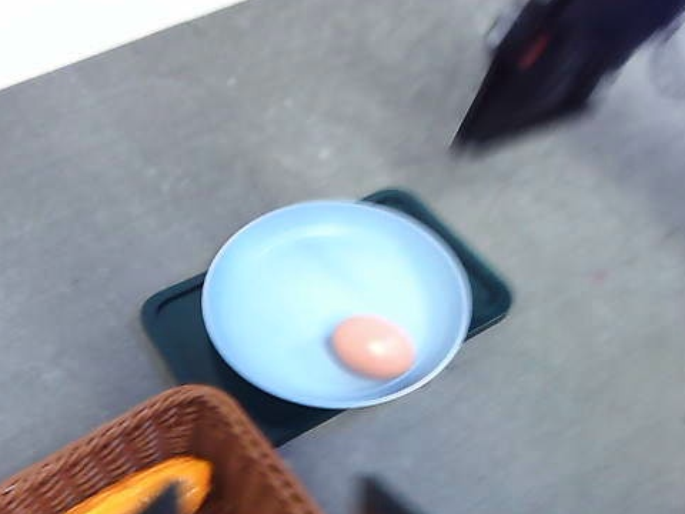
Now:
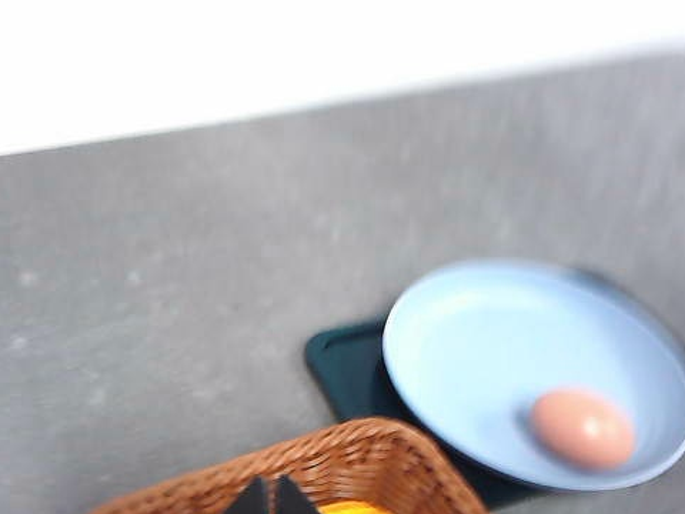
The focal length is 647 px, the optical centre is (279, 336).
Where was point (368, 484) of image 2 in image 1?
[188, 440]
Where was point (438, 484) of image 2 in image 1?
[235, 435]
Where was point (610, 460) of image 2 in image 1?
[394, 373]
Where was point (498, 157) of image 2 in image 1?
[322, 70]
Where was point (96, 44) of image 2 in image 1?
out of view
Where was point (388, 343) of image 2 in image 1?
[207, 300]
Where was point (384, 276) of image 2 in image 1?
[213, 224]
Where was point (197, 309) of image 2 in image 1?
[40, 291]
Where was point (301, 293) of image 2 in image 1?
[137, 256]
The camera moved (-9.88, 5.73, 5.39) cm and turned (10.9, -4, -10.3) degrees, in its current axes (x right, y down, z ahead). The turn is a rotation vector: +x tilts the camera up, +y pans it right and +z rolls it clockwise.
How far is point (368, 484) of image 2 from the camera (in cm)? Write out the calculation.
Same point in image 1: (188, 440)
Lens distortion: small
Corrected for the turn = (188, 440) rotated by (-10.9, 4, 10.3) degrees = (201, 555)
Disparity in x = 201 - 368 = -167 px
Pixels from centre = 201 - 279 = -78 px
Depth = (focal length × move right - pixels from centre × move ahead) / disparity = (647 × (-9.88) - (-78) × 5.39) / (-167) = (-6392.36 - (-420.42)) / (-167) = -5971.94 / (-167) = 35.8 cm
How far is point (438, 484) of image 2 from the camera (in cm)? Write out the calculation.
Same point in image 1: (235, 435)
Lens distortion: small
Corrected for the turn = (235, 435) rotated by (-10.9, 4, 10.3) degrees = (250, 559)
Disparity in x = 250 - 438 = -188 px
Pixels from centre = 250 - 279 = -29 px
Depth = (focal length × move right - pixels from centre × move ahead) / disparity = (647 × (-9.88) - (-29) × 5.39) / (-188) = (-6392.36 - (-156.31)) / (-188) = -6236.05 / (-188) = 33.2 cm
